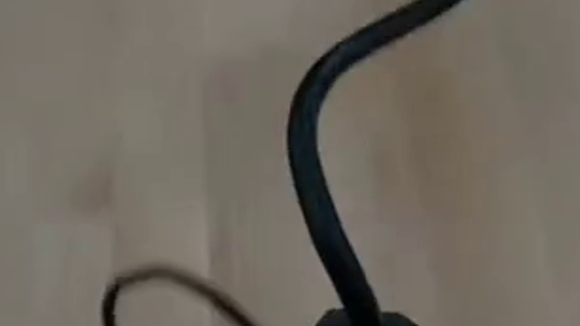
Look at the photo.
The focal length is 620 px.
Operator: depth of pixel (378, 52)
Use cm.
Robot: 26.5 centimeters
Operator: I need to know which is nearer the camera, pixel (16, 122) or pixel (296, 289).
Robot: Pixel (296, 289)
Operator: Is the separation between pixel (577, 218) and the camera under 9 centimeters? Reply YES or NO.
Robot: NO
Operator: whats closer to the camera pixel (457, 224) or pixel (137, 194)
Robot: Pixel (457, 224)
